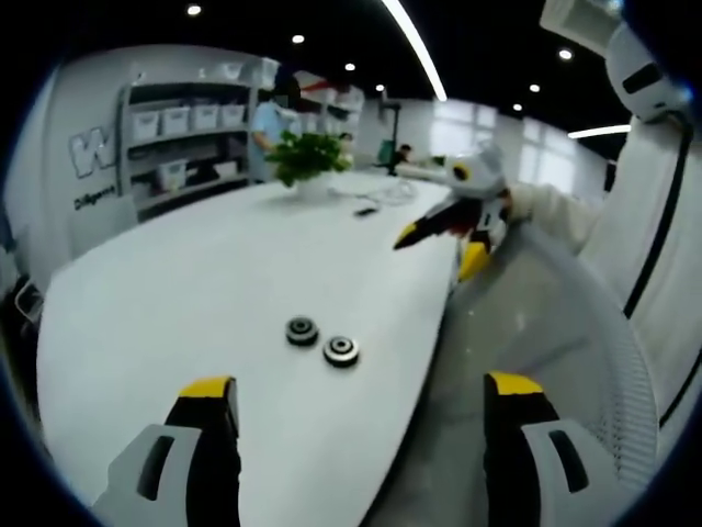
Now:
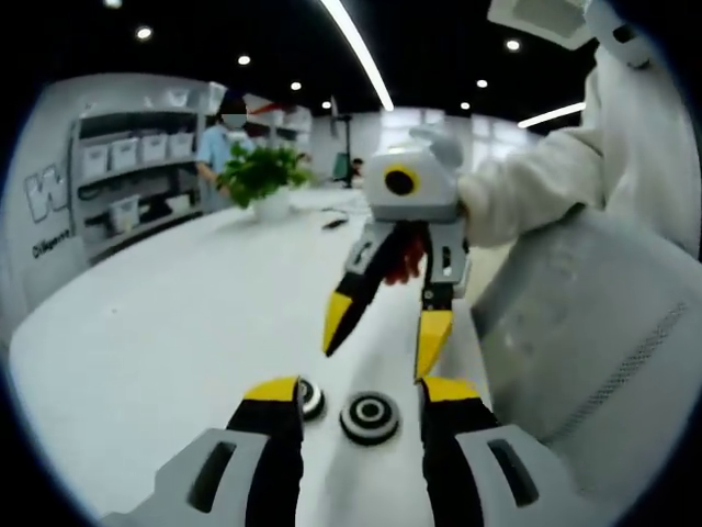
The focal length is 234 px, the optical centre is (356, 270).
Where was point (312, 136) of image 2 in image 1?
[362, 118]
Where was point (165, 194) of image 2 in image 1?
[213, 160]
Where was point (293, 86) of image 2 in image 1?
[347, 66]
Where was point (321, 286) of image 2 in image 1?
[340, 263]
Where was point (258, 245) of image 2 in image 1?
[297, 222]
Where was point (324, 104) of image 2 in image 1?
[377, 87]
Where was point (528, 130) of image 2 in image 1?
[577, 141]
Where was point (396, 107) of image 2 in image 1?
[449, 98]
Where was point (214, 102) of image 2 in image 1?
[267, 77]
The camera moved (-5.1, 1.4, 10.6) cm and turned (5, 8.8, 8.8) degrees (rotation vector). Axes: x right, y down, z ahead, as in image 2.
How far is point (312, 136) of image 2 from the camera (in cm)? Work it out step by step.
Match in image 1: (362, 118)
Lens distortion: too large to triangulate
Depth ~ 421.0 cm
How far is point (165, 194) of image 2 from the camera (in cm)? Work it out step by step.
Match in image 1: (213, 160)
Lens distortion: too large to triangulate
Depth ~ 182.7 cm
